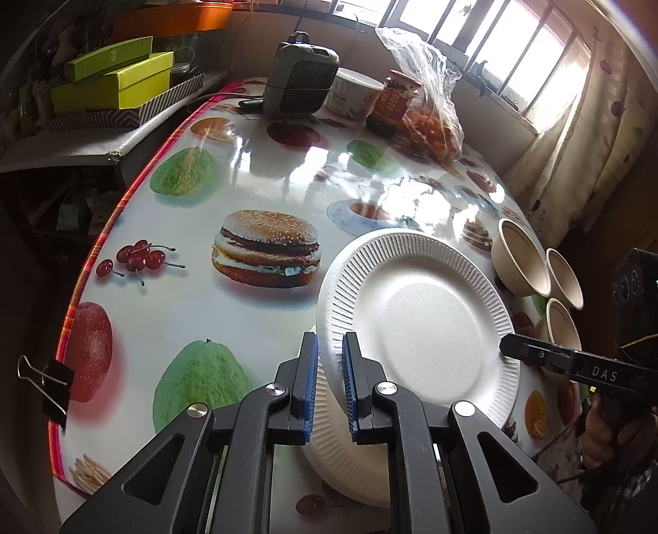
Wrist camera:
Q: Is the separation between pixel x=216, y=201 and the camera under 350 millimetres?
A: yes
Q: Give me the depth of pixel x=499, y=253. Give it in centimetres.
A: It's 27.8 centimetres away.
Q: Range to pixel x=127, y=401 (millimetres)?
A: The depth is 115 millimetres.
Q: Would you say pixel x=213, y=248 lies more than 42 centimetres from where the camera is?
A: no
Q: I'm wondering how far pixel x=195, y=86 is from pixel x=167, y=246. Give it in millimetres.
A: It comes to 438 millimetres.
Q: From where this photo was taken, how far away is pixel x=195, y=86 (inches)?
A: About 14.3 inches.
